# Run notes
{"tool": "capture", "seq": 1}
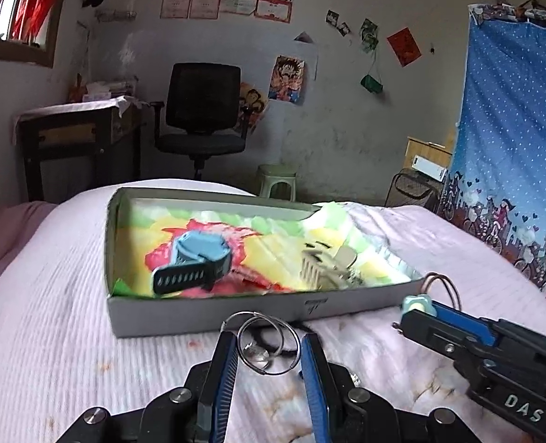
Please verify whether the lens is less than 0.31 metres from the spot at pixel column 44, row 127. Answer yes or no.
No
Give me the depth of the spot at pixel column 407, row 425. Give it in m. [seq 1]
0.060
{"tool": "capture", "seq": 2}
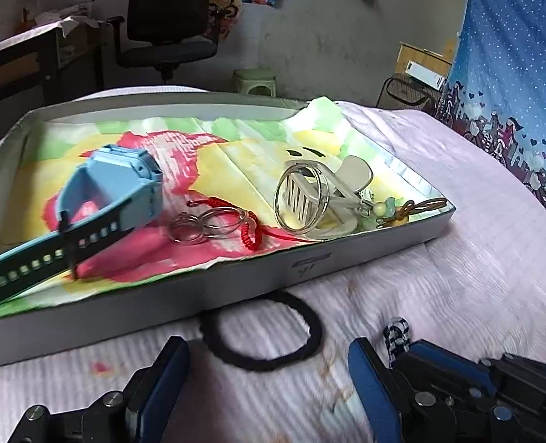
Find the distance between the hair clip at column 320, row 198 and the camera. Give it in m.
0.168
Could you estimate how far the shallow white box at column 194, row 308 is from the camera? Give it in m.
0.116
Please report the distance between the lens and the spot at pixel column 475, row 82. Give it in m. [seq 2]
0.935
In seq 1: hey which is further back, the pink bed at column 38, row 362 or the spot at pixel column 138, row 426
pink bed at column 38, row 362
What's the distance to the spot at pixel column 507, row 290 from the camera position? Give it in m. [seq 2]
0.202
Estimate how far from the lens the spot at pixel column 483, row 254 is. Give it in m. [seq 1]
0.525
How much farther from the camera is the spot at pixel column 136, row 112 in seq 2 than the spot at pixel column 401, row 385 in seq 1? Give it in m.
0.081
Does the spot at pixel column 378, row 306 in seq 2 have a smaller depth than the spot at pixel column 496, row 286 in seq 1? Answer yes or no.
Yes
